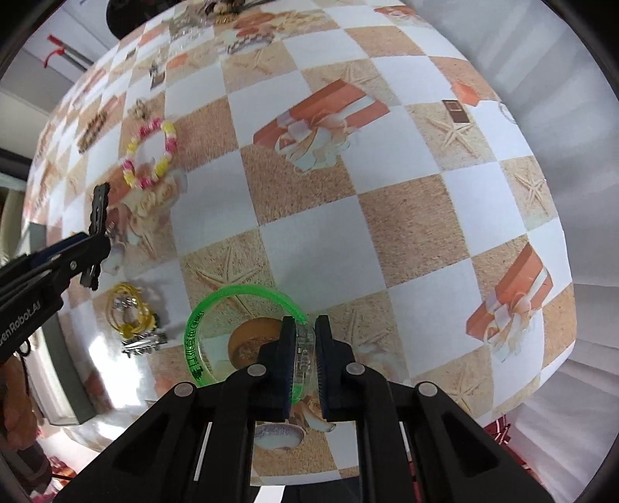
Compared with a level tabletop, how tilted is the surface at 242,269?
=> Around 0 degrees.
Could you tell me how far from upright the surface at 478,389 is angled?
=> Around 87 degrees.
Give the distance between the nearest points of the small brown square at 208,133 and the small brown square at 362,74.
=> Around 6.8 centimetres.
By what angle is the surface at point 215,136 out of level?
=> Around 0 degrees.
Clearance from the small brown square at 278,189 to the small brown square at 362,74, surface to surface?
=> Around 6.2 centimetres.
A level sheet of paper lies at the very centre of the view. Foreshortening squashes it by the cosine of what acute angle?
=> Around 7 degrees.
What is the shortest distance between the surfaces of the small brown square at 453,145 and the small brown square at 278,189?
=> Around 6.7 centimetres.
